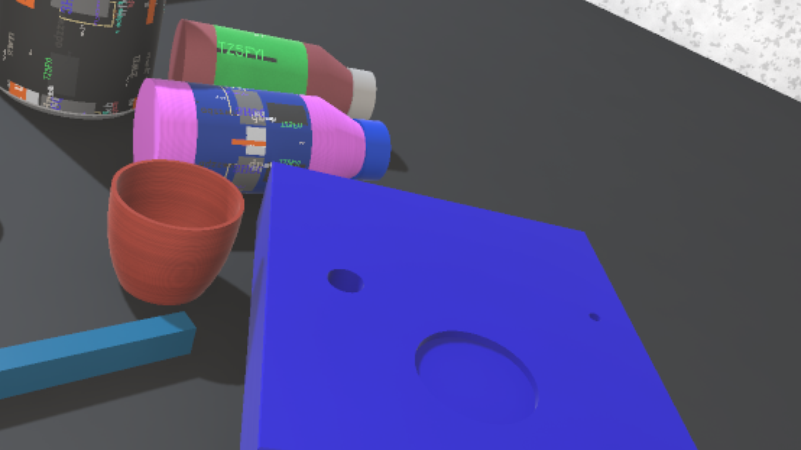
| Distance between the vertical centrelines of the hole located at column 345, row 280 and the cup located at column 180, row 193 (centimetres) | 6.7 |
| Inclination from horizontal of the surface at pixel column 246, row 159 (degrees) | 81 |
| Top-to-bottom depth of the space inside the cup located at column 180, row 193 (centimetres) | 3.4 |
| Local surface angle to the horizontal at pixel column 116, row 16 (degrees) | 90 |
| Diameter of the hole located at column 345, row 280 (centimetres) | 1.4 |
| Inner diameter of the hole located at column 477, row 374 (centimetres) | 4.5 |
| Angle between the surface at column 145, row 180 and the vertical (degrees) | 2 |
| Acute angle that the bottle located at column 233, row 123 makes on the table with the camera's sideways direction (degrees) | 25 |
